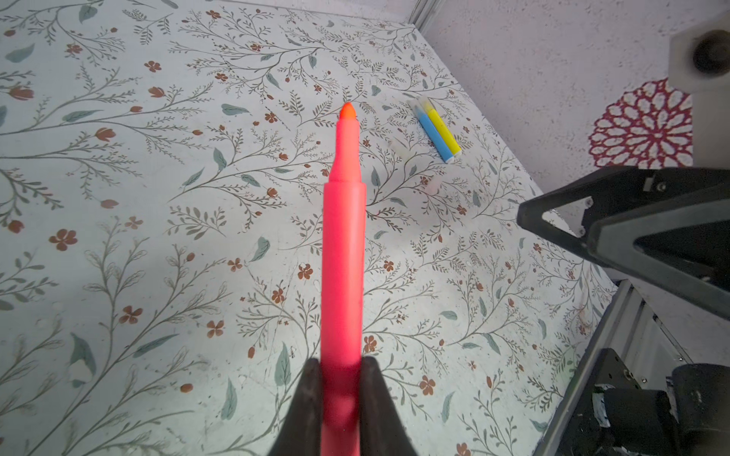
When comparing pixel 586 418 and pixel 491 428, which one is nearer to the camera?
pixel 491 428

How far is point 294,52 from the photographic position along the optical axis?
0.419m

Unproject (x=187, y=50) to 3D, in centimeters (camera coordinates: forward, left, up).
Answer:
(33.6, 20.4, 21.5)

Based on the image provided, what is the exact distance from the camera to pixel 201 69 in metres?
0.332

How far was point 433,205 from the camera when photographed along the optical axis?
1.277 feet

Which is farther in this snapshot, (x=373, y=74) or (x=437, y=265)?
(x=373, y=74)

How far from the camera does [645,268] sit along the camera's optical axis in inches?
4.78

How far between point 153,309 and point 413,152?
390mm

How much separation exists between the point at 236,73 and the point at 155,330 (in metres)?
0.312

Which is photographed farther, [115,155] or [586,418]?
[586,418]

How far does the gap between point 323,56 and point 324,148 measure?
0.196 metres

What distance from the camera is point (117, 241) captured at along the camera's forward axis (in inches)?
8.60

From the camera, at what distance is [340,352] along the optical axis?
0.086 metres

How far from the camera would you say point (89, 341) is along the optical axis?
18.6cm

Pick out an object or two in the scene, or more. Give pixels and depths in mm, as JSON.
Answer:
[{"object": "red-pink pen", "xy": [343, 240], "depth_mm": 86}, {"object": "blue pen", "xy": [433, 136], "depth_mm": 454}]

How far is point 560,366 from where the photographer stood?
13.73 inches

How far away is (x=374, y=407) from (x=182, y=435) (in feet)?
0.637

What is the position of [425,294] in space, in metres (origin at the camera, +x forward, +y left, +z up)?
(0.314, -0.101, -0.080)
